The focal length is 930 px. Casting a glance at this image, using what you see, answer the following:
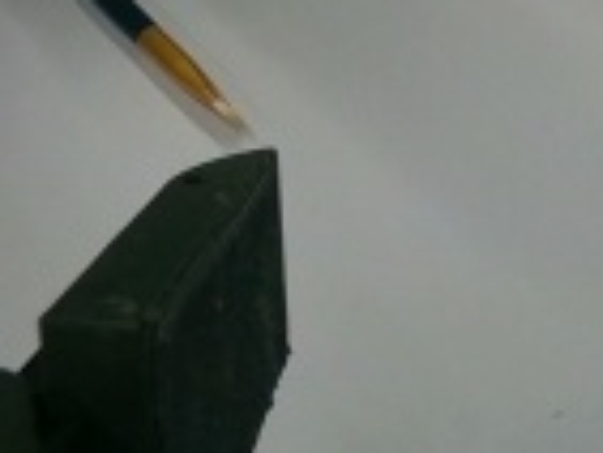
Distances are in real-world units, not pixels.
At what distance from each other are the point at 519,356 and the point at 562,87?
77 mm

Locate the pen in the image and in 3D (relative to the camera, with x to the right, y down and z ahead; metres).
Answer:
(113, 6), at (-0.048, -0.059, 0.258)

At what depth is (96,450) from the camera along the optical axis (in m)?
0.075

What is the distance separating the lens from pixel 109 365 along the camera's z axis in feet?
0.238

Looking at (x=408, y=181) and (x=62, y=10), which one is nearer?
(x=408, y=181)

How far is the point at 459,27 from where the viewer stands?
0.791 feet

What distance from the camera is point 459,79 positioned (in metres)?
0.228

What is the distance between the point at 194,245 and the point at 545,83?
6.36 inches

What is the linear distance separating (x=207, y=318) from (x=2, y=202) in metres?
0.155

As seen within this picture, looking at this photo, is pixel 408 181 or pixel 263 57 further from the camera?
pixel 263 57

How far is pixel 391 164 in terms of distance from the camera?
0.700 feet

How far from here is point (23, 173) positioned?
22.8 centimetres

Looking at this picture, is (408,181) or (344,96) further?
(344,96)

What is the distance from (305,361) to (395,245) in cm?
3.2

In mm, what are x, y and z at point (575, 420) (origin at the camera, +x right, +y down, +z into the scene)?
(50, 36, 166)

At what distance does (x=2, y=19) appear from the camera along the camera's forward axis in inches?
10.55

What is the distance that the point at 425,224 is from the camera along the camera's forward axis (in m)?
0.200

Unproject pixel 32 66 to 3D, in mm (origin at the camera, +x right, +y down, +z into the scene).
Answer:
(-67, -42, 253)
